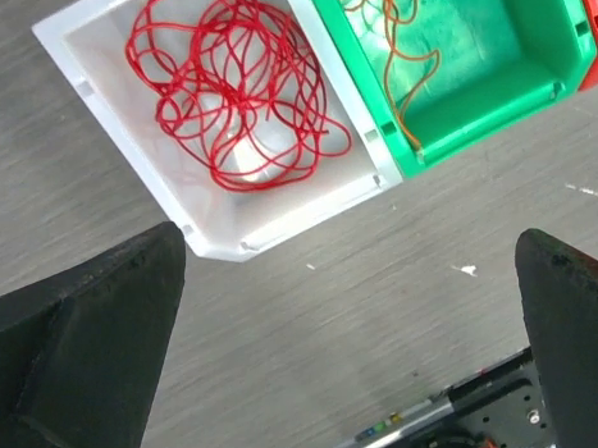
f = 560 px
Which direction, left or right, would a camera pan that heads away from the green bin at <502, 22>?
=> Left.
If the green bin at <502, 22> were pushed to the left in the image, would it end up nearer the photo's centre?
=> Yes.
